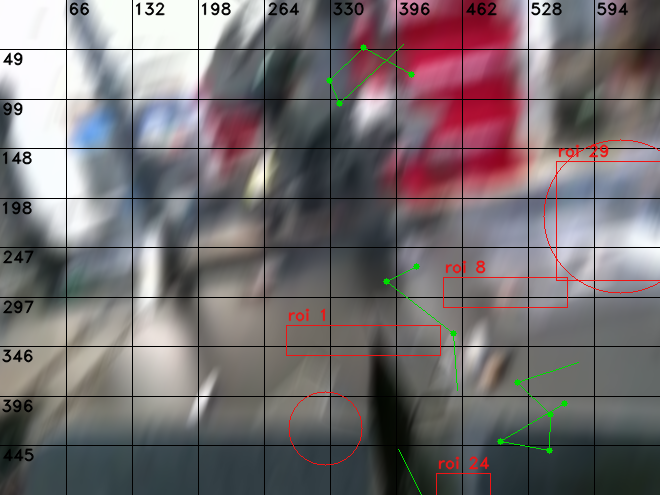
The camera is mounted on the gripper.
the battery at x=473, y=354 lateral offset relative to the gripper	Right: 5.0 in
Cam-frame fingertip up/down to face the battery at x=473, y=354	Down
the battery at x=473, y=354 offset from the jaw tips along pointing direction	9.6 in
